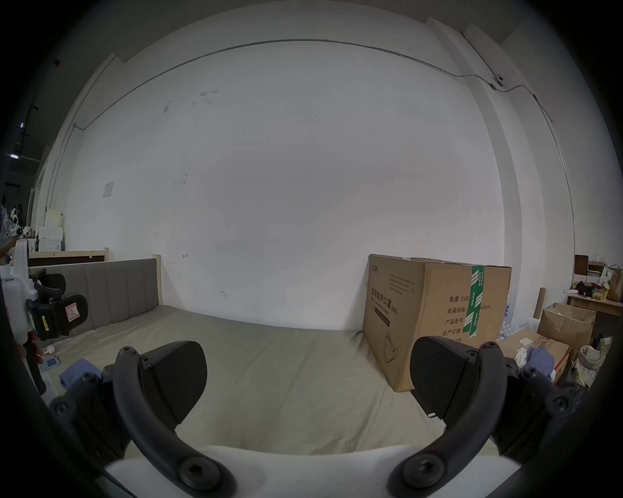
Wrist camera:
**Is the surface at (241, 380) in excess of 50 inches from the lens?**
nope

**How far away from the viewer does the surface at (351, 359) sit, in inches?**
Roughly 29.9 inches.

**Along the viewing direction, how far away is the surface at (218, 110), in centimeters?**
About 110.5 centimeters from the camera.

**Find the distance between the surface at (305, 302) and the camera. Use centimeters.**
Estimated at 111.4 centimeters.

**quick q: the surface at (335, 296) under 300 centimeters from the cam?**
yep

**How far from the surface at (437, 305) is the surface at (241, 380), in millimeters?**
Estimated: 742 millimeters.

